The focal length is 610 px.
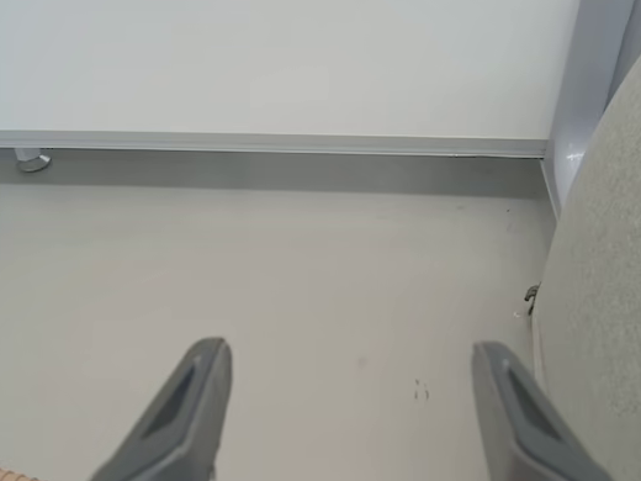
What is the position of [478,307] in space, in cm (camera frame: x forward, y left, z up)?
(51.6, -13.6, -5.9)

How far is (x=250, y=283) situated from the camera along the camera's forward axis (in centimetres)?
55.8

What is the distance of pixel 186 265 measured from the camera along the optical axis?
0.582 metres

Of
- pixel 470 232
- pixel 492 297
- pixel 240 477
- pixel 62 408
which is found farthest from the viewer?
pixel 470 232

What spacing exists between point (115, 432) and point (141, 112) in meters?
0.315

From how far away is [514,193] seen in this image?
0.639m

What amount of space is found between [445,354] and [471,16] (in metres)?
0.278

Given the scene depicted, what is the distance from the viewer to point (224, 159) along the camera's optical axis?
71.8cm

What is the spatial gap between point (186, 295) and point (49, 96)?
9.66 inches

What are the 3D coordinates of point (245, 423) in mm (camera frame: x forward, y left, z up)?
(441, 56, -137)

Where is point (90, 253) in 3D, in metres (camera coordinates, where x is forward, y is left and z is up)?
(0.605, 0.228, -0.014)

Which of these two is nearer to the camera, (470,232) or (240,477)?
(240,477)

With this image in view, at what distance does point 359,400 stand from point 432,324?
98 millimetres

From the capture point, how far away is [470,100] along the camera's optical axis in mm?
563

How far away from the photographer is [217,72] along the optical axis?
575mm

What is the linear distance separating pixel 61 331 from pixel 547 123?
0.476 metres

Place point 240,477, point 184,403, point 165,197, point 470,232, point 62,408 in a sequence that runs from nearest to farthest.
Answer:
point 184,403, point 240,477, point 62,408, point 470,232, point 165,197

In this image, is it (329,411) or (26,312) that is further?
(26,312)

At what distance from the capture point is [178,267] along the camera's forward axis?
0.580 m

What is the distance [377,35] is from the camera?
0.536 meters

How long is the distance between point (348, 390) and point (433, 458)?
8.4 centimetres

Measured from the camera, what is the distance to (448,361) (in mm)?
473

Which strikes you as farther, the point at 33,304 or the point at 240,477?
the point at 33,304
